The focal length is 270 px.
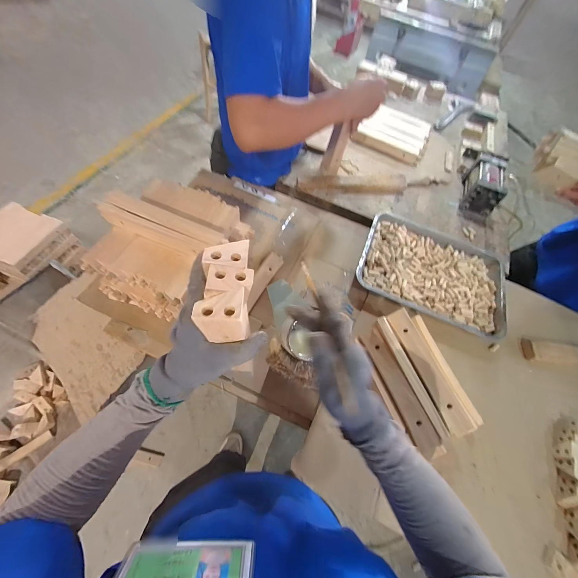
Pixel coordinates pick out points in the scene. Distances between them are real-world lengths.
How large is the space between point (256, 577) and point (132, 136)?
8.842 ft

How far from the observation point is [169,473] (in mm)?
1082

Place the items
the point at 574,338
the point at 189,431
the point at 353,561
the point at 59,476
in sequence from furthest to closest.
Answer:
the point at 189,431 → the point at 574,338 → the point at 59,476 → the point at 353,561

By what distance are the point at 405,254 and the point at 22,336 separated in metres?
1.448

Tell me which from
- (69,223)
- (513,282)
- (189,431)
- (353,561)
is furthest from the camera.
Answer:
(69,223)

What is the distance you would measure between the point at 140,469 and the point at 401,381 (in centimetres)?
110.3

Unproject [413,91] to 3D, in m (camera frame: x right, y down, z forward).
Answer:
(0.598, -0.947, 1.276)

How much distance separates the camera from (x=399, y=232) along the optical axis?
802 millimetres

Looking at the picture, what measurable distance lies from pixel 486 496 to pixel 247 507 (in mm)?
526

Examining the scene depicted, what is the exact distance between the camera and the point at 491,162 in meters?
0.923

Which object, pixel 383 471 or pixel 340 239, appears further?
pixel 340 239

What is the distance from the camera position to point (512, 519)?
1.649 ft

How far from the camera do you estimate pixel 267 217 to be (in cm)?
80.4

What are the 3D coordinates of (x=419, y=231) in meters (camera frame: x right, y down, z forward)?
(0.394, -0.173, 0.803)

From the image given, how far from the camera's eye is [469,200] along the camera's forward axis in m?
0.894

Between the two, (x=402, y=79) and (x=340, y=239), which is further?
(x=402, y=79)

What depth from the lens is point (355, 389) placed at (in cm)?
26.0

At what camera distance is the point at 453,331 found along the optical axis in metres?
0.679

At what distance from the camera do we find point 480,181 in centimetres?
87.5

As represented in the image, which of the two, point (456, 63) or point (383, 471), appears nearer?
point (383, 471)

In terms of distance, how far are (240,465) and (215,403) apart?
29.6 centimetres

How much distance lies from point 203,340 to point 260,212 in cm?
61.6

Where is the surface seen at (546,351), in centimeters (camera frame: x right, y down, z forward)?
(66.9, 16.2, 69.0)
